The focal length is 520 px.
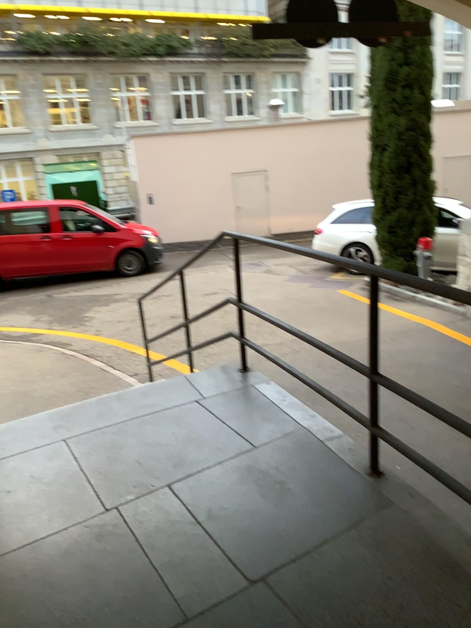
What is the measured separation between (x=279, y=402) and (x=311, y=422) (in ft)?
0.94

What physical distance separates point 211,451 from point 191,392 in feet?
2.26

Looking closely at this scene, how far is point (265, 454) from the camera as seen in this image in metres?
2.52

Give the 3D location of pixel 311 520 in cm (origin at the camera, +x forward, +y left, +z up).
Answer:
(203, -30, -83)

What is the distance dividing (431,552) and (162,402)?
1.74 m

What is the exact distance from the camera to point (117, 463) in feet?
8.27

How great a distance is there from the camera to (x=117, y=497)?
226 cm

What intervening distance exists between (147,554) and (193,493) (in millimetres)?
377

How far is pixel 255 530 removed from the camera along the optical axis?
2002mm

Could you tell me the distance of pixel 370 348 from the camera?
2.13m

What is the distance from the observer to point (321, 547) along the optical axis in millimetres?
1892

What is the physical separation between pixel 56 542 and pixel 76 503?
9.3 inches

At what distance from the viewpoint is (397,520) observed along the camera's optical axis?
78.5 inches

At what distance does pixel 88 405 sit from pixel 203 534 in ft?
4.58

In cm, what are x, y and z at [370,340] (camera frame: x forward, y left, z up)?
(214, -56, -14)

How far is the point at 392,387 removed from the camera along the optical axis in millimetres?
2096

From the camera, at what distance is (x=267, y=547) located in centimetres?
191

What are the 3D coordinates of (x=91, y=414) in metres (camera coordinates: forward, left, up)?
(3.03, 0.84, -0.63)
